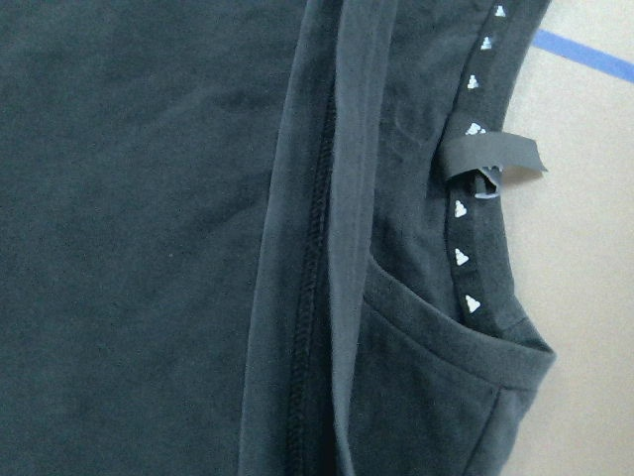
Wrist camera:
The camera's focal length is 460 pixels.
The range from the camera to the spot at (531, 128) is 204mm.
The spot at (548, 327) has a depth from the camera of 187mm.
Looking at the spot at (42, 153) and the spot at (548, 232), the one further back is the spot at (548, 232).
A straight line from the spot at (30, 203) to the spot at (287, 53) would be 111mm long.
